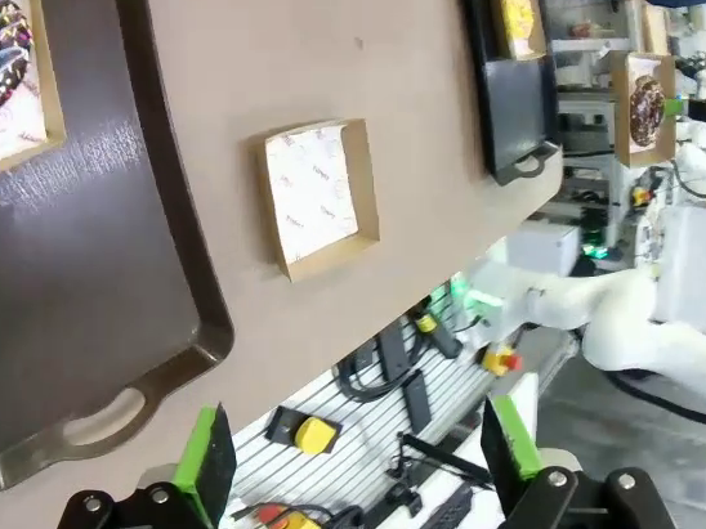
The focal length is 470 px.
Estimate the camera's range to the spot at (575, 429). Report lengths in m.
3.34 m
Is the spot at (589, 185) out past 1 m from the camera? Yes or no?
Yes
I need the actual distance from the spot at (575, 429) to the spot at (589, 185), not the on-screen one. Report lengths in m.
2.18 m
So how far away from us is the spot at (320, 521) in this picture (m)?
0.77 m
Tell me if the spot at (282, 153) is nearer to the camera than 0.2 m. Yes or no?
No
